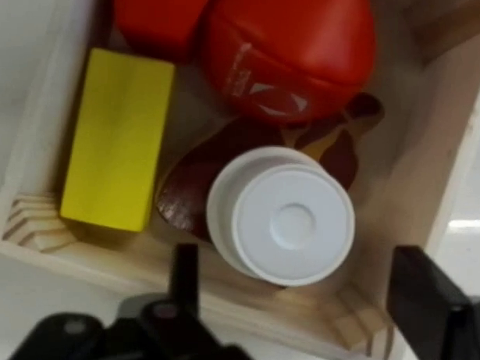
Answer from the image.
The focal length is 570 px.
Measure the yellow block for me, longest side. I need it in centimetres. roughly 6.1 centimetres
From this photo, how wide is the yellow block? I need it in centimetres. roughly 3.1 centimetres
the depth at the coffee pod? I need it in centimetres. roughly 17.3 centimetres
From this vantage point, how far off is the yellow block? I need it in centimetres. roughly 20.0 centimetres
